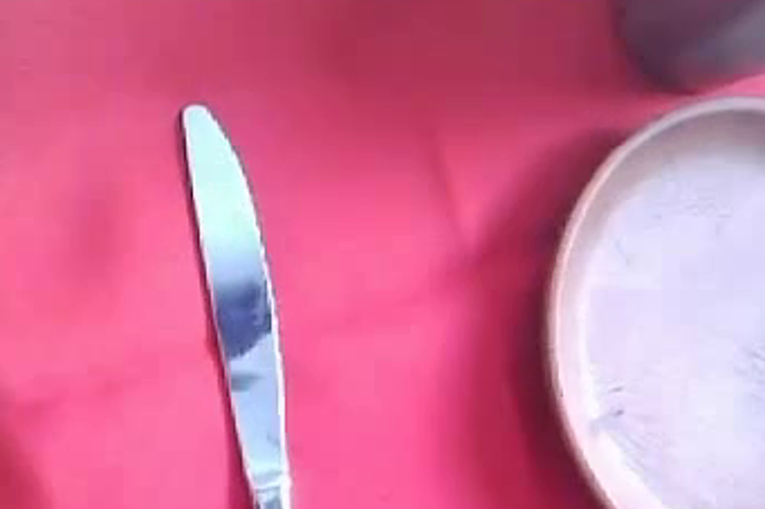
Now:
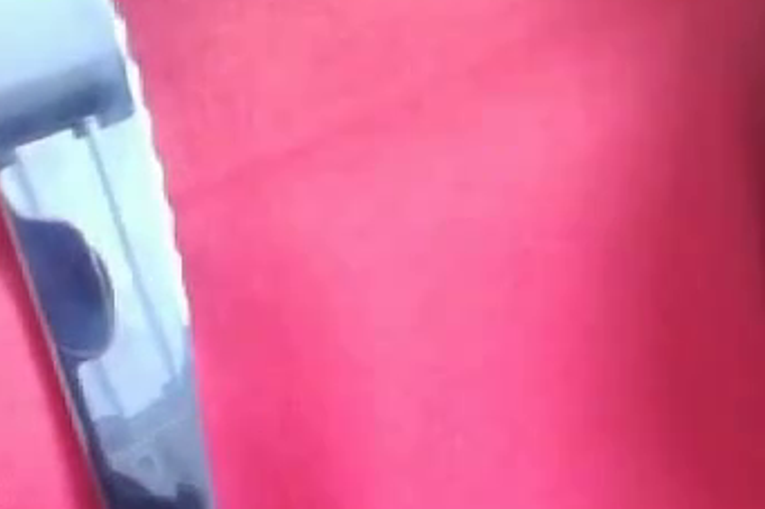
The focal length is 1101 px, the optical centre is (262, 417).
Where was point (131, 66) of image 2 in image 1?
[268, 280]
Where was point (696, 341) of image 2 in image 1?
[485, 423]
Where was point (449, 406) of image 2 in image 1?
[383, 436]
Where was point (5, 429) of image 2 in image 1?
[207, 420]
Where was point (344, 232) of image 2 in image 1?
[344, 358]
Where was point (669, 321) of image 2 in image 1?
[474, 413]
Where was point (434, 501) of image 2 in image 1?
[374, 476]
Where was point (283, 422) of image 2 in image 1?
[315, 433]
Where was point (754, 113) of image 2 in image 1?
[508, 332]
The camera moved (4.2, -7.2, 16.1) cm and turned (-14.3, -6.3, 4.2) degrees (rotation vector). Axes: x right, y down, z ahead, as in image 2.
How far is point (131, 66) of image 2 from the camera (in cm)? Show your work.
Same point in image 1: (268, 280)
Lens distortion: small
Corrected for the turn = (268, 280) rotated by (14.3, 6.3, -4.2) degrees = (373, -21)
Shift in x = 373 - 131 = 242 px
Pixels from centre = 373 - 262 = 111 px
Depth = (focal length * move right - pixels from centre * move ahead) / shift = (1101 * 4.2 - 111 * 16.1) / 242 = (4624.2 - 1787.1) / 242 = 2837.1 / 242 = 11.7 cm
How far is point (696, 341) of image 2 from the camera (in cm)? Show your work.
Same point in image 1: (485, 423)
Lens distortion: small
Corrected for the turn = (485, 423) rotated by (14.3, 6.3, -4.2) degrees = (614, 116)
Shift in y = 116 - 341 = -225 px
Pixels from centre = 116 - 417 = -301 px
Depth = (focal length * move down - pixels from centre * move ahead) / shift = (1101 * (-7.2) - (-301) * 16.1) / (-225) = (-7927.2 - (-4846.1)) / (-225) = -3081.1 / (-225) = 13.7 cm
